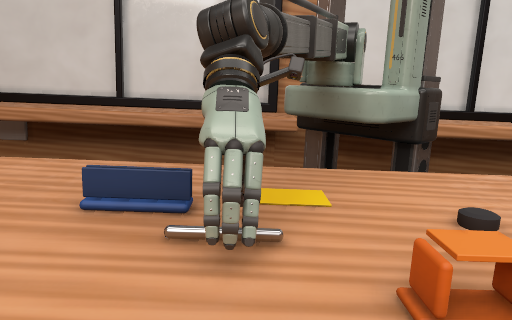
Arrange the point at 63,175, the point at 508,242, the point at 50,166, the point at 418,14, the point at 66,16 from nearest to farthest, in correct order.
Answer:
the point at 508,242, the point at 63,175, the point at 50,166, the point at 418,14, the point at 66,16

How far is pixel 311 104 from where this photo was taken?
1.141 metres

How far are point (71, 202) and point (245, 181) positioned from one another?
0.957ft

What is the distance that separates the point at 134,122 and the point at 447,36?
1.992 m

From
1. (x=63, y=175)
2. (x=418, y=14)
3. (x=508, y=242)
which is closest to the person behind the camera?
(x=508, y=242)

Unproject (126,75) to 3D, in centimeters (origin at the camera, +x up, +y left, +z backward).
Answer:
(53.8, 82.4, -253.3)

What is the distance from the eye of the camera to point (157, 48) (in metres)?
2.503

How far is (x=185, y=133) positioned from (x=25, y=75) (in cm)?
106.6

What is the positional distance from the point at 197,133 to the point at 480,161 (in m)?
1.910

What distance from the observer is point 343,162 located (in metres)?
2.672

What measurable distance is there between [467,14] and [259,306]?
274.8cm

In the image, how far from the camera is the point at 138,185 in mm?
515

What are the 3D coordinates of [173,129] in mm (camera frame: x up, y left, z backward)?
(200, 542, -2613)

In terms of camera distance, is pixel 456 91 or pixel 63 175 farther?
pixel 456 91

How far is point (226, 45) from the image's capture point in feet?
1.479

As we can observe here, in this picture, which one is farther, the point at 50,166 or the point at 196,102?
the point at 196,102

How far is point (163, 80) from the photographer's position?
254.2 cm

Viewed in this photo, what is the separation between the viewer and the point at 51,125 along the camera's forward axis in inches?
102.26

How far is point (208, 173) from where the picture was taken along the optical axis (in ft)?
1.197

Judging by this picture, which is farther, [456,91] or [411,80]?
[456,91]

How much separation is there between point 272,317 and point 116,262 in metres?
0.163

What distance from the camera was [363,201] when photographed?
1.968ft

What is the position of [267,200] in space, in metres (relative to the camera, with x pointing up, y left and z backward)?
(-0.058, -0.017, -0.574)
